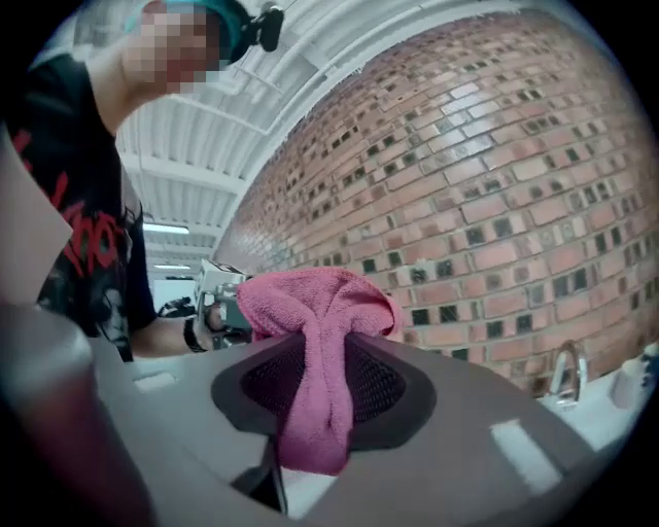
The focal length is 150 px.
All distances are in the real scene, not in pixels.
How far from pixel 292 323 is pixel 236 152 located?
220.5cm

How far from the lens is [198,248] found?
340.5 cm

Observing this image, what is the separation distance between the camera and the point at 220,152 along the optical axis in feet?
4.691

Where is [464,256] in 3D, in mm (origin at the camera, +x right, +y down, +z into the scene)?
(356, -2, 326)

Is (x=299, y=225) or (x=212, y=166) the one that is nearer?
(x=299, y=225)

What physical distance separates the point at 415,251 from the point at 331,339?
417 mm

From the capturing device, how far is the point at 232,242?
1.919m

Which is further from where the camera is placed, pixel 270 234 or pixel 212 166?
pixel 212 166

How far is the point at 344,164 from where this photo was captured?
2.065 ft

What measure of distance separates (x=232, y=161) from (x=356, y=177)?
6.223 ft

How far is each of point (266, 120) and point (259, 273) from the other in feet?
5.013

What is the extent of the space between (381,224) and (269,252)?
0.831 m

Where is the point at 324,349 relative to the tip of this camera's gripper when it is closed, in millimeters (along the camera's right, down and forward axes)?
(5, 11, -7)

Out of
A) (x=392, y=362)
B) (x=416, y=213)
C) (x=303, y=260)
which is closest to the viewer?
(x=392, y=362)

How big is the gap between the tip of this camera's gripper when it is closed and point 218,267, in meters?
0.196

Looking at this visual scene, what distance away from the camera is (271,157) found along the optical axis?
1219 millimetres

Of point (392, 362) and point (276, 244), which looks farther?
point (276, 244)

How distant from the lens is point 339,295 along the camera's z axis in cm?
11.2

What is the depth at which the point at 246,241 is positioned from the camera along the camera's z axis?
1462 mm

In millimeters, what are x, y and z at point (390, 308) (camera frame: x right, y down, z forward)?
(47, 38, 108)

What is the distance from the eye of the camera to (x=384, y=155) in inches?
19.57

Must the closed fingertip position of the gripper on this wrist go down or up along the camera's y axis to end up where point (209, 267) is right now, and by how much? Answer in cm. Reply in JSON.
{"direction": "up", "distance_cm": 3.9}

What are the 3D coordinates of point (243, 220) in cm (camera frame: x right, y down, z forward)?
(-94.6, -41.4, 159.4)

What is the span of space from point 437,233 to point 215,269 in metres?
0.509

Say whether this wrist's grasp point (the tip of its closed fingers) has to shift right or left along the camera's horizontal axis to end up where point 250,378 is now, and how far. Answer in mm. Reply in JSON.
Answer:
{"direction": "left", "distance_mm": 27}

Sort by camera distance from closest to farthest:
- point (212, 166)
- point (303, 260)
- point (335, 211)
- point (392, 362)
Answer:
point (392, 362) → point (335, 211) → point (303, 260) → point (212, 166)

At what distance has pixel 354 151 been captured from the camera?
1.942ft
